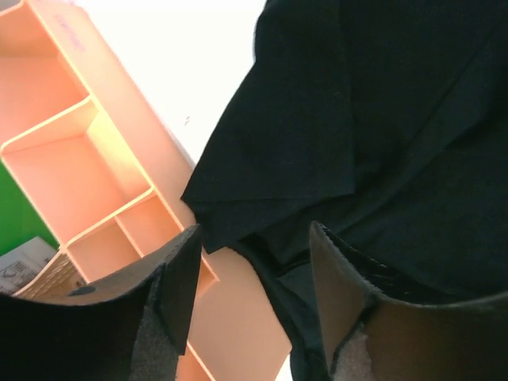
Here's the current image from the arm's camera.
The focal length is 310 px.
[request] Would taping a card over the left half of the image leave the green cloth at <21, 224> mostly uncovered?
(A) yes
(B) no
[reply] (B) no
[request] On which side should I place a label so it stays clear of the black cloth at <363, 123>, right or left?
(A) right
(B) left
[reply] (B) left
